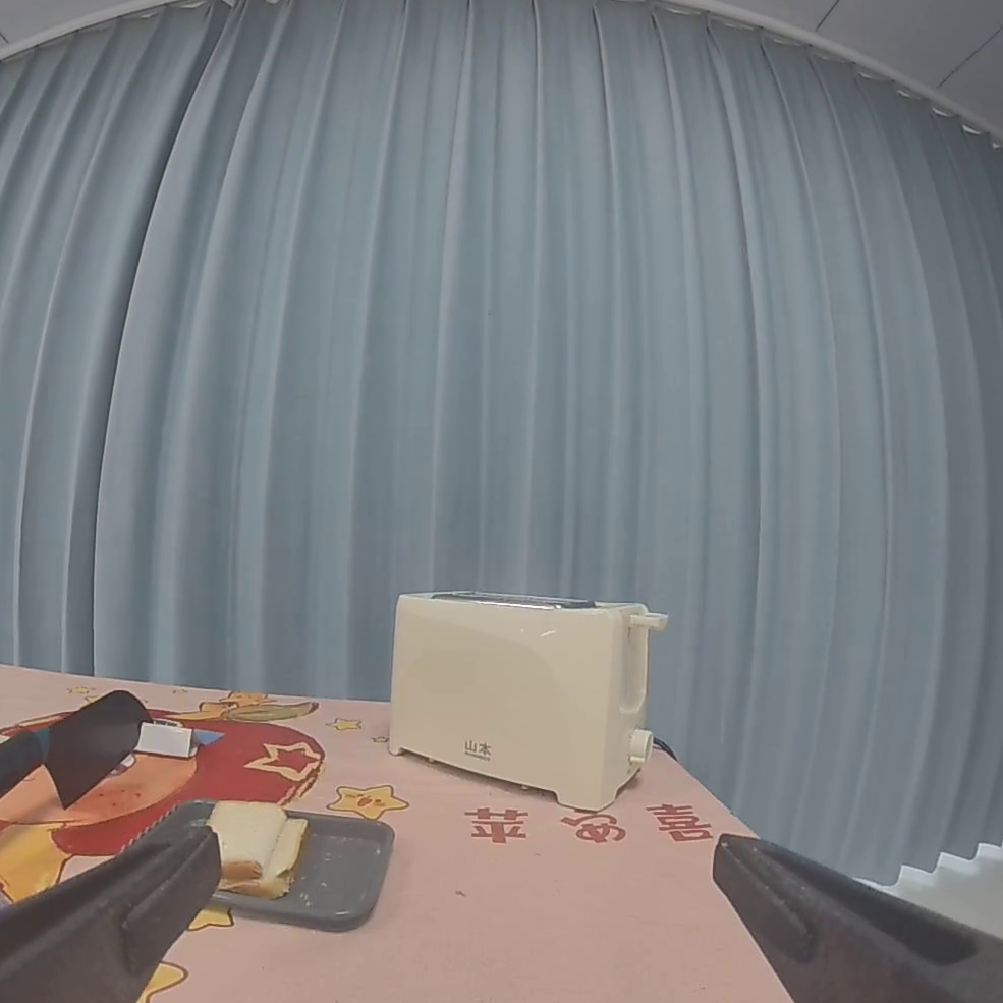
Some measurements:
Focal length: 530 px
Input: Quick one: is the bread farther from the lens than the toaster, or closer?
Output: Closer
Input: Based on the image, is the toaster less than 26 centimeters across? (yes/no)
Output: Yes
Input: Compared with the grey tray at (345,849), which side is the toaster on in the image, left or right?
Output: Right
Input: To bring the toaster over to the grey tray at (345,849), does the robot need to move it down or up in the image?
Output: Down
Input: The toaster: which way does the bread have to move to get there, right or left?
Output: Right
